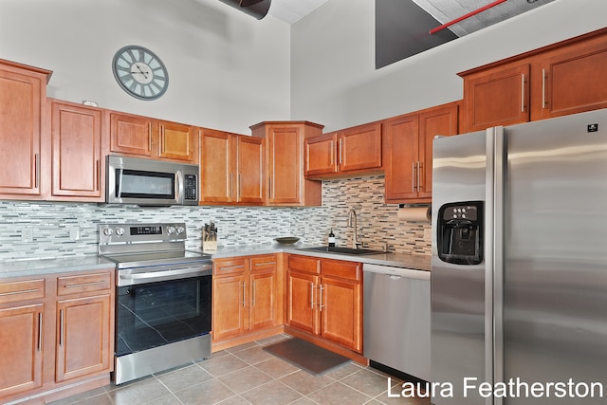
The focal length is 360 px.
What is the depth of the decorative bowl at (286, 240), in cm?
411.3
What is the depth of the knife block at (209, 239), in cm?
367.2
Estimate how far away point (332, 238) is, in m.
3.914
